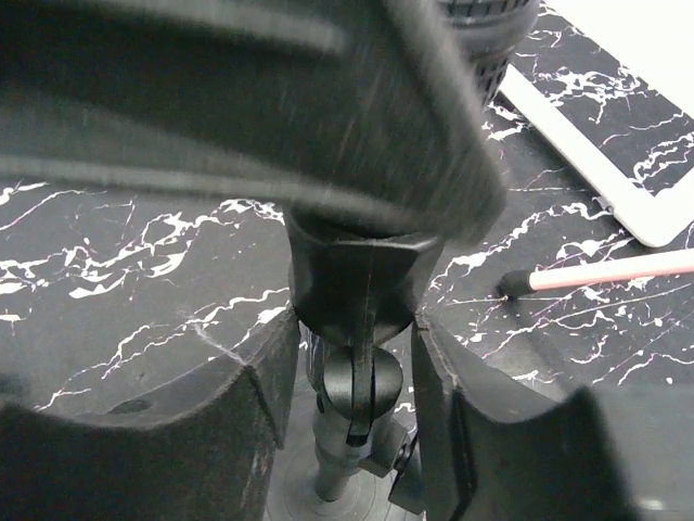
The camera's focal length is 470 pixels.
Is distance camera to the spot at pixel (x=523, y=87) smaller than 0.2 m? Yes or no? No
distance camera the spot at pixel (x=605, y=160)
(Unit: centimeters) 41.4
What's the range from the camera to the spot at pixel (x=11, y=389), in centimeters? 29.8
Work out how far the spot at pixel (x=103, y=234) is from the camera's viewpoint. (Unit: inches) 14.3
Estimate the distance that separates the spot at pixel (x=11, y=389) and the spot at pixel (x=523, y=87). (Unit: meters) 0.493
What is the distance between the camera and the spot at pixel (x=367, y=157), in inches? 2.4
